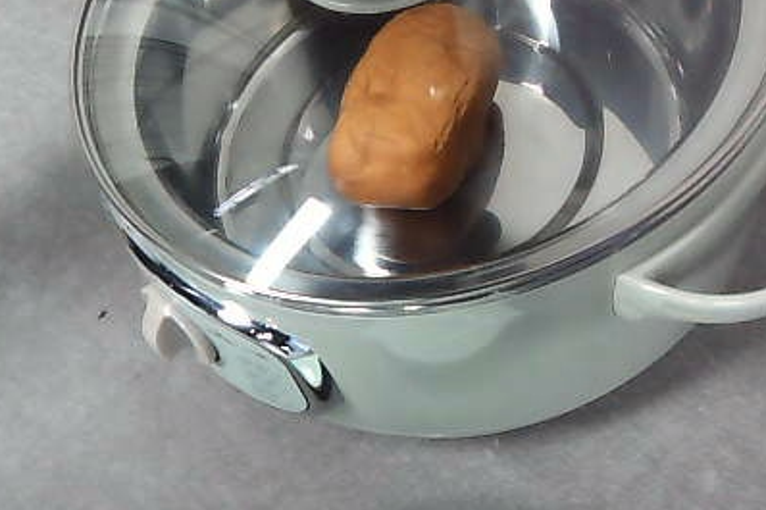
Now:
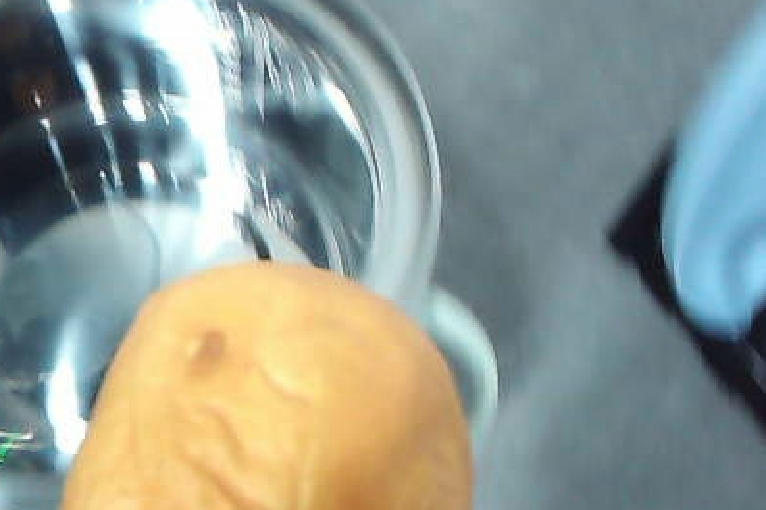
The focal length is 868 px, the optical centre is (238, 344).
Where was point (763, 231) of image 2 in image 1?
out of view
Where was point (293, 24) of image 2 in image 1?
out of view
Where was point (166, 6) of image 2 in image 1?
out of view
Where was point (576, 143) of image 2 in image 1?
out of view
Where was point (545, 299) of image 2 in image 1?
out of view
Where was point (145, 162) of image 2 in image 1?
hidden
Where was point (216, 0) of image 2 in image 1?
out of view
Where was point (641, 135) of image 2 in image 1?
out of view
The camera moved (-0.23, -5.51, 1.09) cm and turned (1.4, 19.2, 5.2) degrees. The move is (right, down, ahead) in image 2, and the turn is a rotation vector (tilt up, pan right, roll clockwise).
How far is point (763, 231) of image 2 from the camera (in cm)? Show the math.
Match in image 1: out of view, so can't triangulate
Depth by eye: about 36.7 cm
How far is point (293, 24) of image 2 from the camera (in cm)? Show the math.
Match in image 1: out of view, so can't triangulate
Depth by eye: about 32.1 cm
